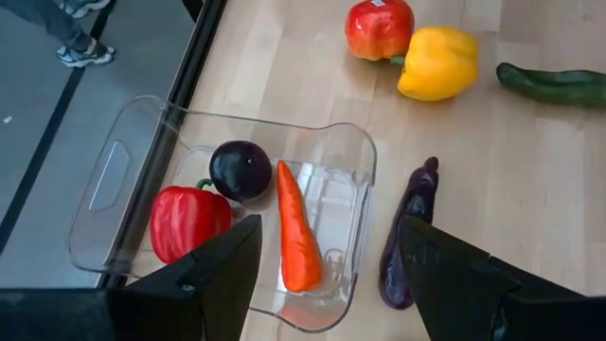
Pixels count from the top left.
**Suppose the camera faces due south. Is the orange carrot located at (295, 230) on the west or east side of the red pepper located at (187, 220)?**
West

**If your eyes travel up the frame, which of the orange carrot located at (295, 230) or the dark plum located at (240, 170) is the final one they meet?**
The dark plum

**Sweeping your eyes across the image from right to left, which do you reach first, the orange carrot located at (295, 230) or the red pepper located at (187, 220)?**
The orange carrot

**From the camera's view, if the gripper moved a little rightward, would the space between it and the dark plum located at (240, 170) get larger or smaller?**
Larger

